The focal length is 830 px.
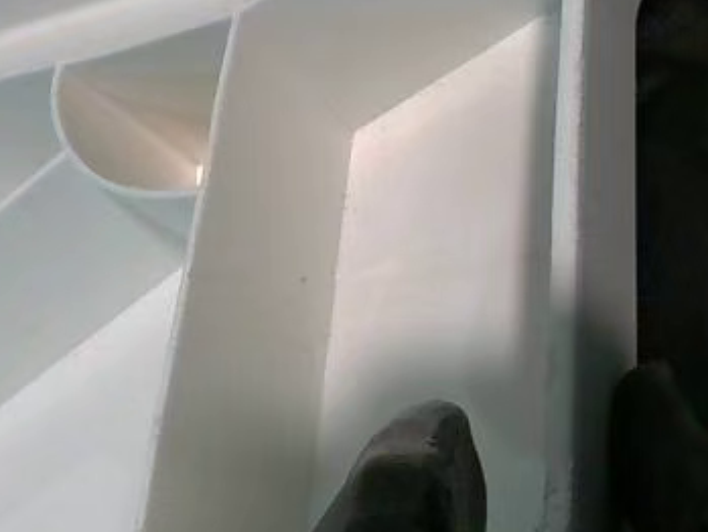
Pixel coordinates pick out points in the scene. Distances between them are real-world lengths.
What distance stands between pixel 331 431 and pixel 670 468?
0.283 feet

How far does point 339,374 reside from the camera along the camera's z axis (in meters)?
0.157

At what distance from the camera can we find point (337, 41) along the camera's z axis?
0.162 metres

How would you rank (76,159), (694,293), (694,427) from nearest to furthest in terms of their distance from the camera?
(694,427) < (694,293) < (76,159)

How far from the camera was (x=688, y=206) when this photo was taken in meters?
0.131

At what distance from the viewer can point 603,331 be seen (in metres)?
0.094

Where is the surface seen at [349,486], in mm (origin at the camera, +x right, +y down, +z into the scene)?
(0, 20, 75)

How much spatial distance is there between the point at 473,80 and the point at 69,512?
0.126 metres

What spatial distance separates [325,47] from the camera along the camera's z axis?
16.3 centimetres

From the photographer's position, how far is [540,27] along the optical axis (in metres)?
0.156

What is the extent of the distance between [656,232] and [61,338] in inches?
5.47

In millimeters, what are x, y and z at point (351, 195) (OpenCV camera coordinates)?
(0, -14, 168)

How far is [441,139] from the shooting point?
163 mm

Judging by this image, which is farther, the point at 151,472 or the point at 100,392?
the point at 100,392

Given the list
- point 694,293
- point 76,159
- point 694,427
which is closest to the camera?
point 694,427

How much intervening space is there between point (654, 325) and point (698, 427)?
0.053 m

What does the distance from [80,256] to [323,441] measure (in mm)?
73

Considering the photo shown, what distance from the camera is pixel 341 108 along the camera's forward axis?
17.1 centimetres

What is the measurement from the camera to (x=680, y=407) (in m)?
0.081

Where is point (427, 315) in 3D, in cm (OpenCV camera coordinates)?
(1.3, 0.9, 14.9)

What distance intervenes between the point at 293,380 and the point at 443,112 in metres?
0.061

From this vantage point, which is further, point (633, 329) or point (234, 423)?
point (234, 423)

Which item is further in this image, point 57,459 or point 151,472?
point 57,459
